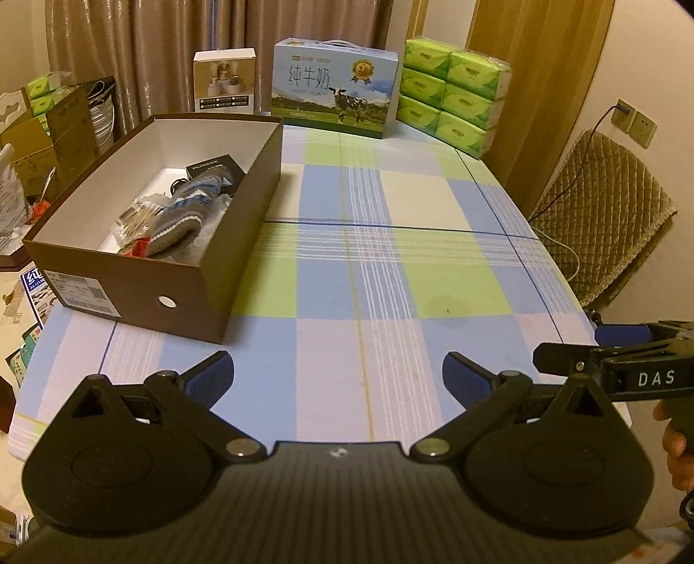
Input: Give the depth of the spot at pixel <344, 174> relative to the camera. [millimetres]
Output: 582 millimetres
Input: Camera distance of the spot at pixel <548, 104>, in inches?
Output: 30.0 inches
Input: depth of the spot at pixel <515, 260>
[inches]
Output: 19.1 inches
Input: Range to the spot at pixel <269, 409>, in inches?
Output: 11.2 inches
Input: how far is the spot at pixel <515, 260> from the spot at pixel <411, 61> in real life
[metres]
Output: 0.561 metres
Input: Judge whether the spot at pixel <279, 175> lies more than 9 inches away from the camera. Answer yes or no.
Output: yes
